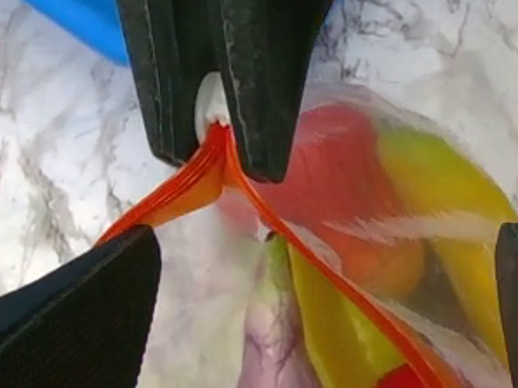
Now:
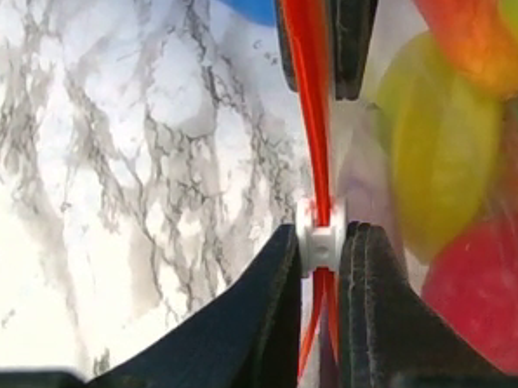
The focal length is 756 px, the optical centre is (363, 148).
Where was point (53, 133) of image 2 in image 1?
[6, 212]
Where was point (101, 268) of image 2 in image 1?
hidden
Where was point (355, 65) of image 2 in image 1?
moved
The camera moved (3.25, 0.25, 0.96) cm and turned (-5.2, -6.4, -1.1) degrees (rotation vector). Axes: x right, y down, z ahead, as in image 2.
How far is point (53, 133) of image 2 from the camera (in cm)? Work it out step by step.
Same point in image 1: (6, 212)
Lens distortion: small
With the camera's turn undone = (6, 212) rotated by (5.2, 6.4, 1.1) degrees = (105, 136)
Parallax in x = 105 - 53 = 52 px
Pixels from centre = 105 - 363 = -258 px
Depth = (focal length × move right - pixels from centre × move ahead) / parallax = (756 × 3.25 - (-258) × 0.96) / 52 = (2457 - (-247.68)) / 52 = 2704.68 / 52 = 52.0 cm
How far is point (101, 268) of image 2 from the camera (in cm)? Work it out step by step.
Same point in image 1: hidden, so can't triangulate
Estimated depth ≈ 46.6 cm
